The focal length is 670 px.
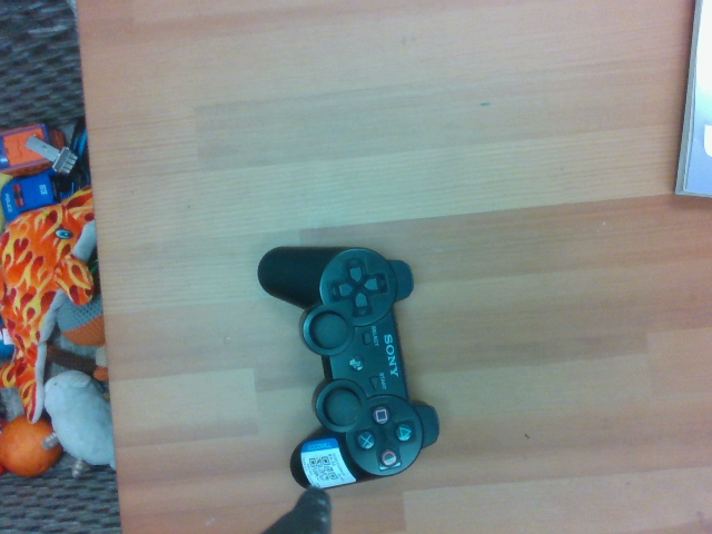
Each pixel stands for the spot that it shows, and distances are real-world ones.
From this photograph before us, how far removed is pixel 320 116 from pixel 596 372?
0.244 meters

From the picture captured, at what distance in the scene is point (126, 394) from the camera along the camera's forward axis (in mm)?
440

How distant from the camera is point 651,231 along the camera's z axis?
438 mm

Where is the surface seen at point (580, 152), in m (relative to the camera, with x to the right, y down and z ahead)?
(0.145, -0.070, 0.441)

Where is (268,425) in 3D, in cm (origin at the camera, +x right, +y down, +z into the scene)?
(-5.7, 10.6, 43.6)

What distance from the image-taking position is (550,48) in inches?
17.46

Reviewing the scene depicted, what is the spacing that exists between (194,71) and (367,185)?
136mm

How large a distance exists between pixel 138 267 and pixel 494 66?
267 millimetres

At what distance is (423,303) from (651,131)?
0.606 ft

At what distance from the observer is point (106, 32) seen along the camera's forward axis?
44.9 cm

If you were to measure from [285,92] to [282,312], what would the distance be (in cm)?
14.4

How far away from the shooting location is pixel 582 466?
0.435m

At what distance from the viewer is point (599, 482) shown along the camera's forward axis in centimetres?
43.4

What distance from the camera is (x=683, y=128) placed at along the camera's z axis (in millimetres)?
440

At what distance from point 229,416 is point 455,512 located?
0.157 metres

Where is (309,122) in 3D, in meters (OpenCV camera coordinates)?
(-0.031, -0.091, 0.443)

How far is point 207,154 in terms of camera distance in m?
0.444

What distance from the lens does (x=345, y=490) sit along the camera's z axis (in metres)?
0.435
